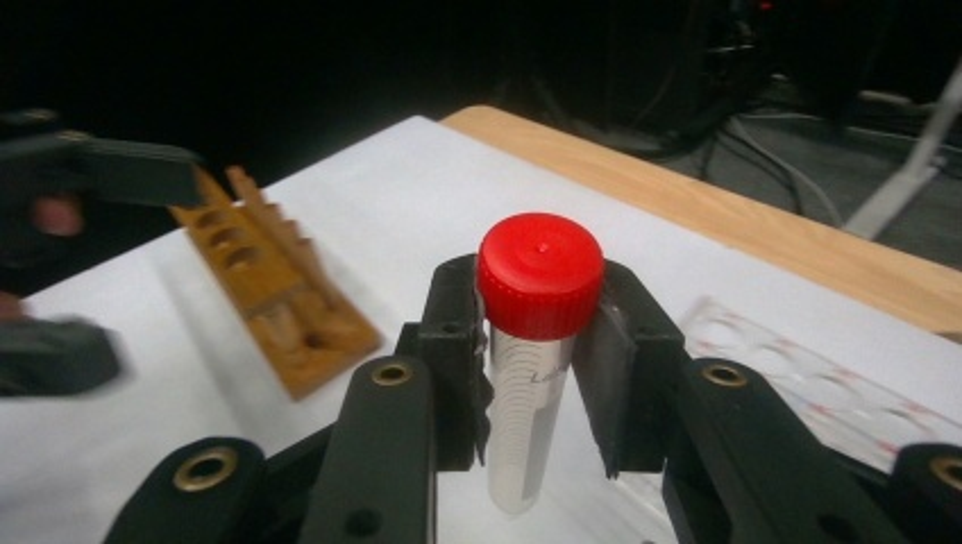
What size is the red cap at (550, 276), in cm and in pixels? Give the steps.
Real size ≈ 2.0 cm
Edges: (477, 276), (602, 276)
Apparent size = 602 − 477 = 125 px
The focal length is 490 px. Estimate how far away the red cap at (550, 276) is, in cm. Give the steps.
Distance = focal length × real size ÷ apparent size = 490 × 2.0 ÷ 125 = 7.8 cm
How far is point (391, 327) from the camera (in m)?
0.352
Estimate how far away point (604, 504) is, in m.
0.246
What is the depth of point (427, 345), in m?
0.067
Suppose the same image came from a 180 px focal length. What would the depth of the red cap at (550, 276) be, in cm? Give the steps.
Distance = focal length × real size ÷ apparent size = 180 × 2.0 ÷ 125 = 2.9 cm
